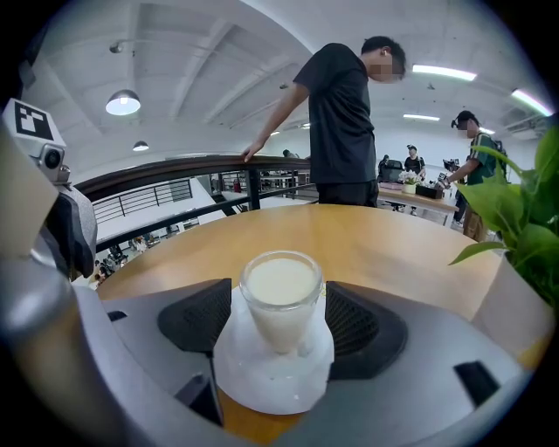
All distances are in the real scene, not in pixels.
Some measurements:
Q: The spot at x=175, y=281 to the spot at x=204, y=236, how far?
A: 168 mm
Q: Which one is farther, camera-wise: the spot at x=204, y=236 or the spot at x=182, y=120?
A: The spot at x=182, y=120
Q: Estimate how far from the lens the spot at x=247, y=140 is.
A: 6599 mm
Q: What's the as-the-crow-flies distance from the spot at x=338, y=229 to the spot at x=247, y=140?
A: 7878 mm
